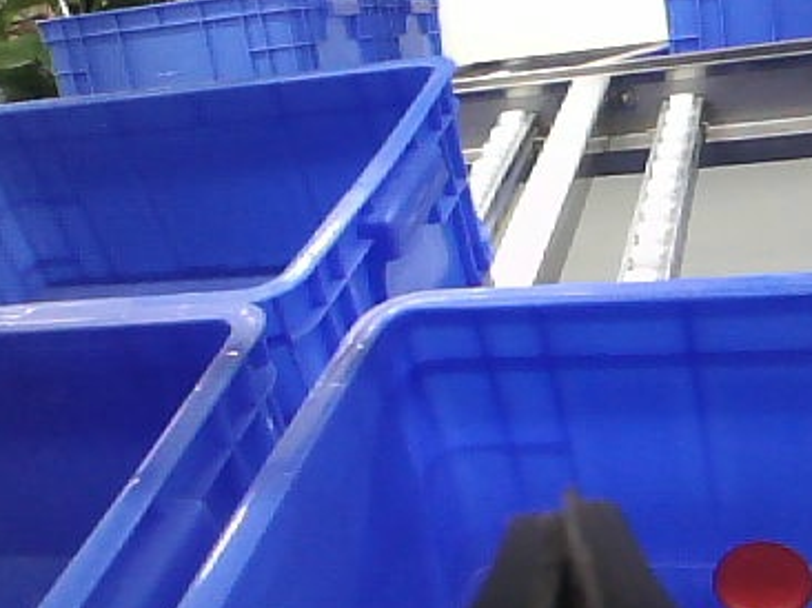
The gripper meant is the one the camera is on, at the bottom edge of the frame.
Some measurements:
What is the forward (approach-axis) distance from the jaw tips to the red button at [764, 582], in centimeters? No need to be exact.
26 centimeters
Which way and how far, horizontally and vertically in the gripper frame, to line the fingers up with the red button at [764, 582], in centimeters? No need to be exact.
right 8 centimeters and down 18 centimeters
